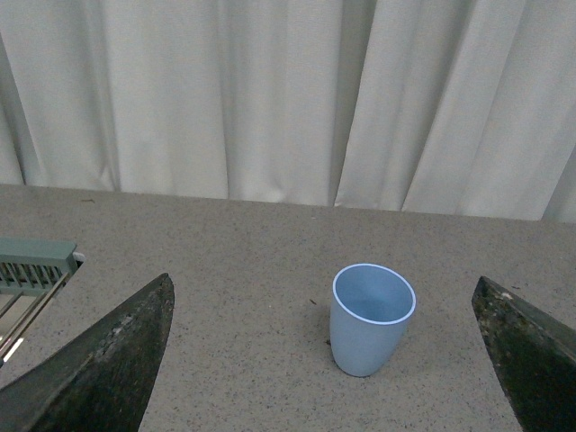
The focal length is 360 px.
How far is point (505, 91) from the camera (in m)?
0.551
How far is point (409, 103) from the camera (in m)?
0.565
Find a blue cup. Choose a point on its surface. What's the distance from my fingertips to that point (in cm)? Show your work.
Where the fingertips would meet: pixel (323, 286), depth ≈ 10.2 cm
Blue cup: pixel (373, 297), depth ≈ 39.5 cm
Forward = object depth - fingertip depth = 39.5 - 10.2 = 29.3 cm
Right of the fingertips ≈ 8.4 cm
Down from the fingertips ≈ 6.5 cm
Straight-line distance = √(forward² + right² + down²) = √(29.3² + 8.4² + 6.5²) = 31.2 cm
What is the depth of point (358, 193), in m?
0.648
